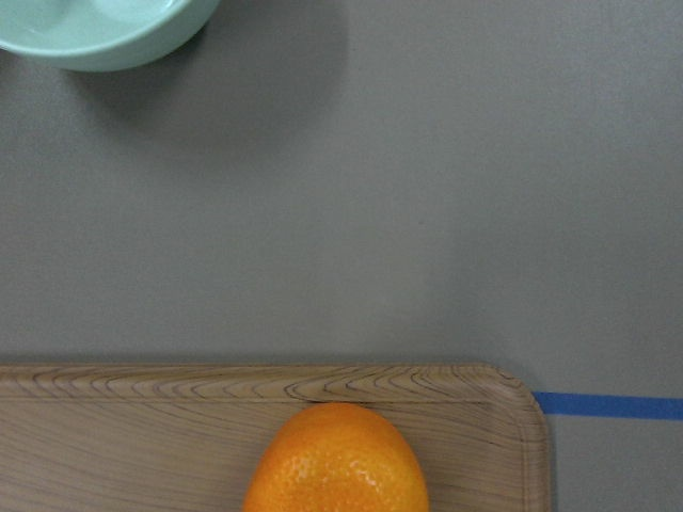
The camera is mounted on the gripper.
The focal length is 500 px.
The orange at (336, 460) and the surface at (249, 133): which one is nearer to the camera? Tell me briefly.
The orange at (336, 460) sits closer.
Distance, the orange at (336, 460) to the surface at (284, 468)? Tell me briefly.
0.019m or so.
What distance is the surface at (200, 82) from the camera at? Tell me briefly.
0.246m or so.
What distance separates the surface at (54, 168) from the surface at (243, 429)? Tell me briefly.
Somewhere around 0.157m.
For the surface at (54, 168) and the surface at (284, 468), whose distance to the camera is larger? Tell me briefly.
It's the surface at (54, 168).
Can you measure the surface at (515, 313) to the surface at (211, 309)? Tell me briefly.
Somewhere around 0.145m.
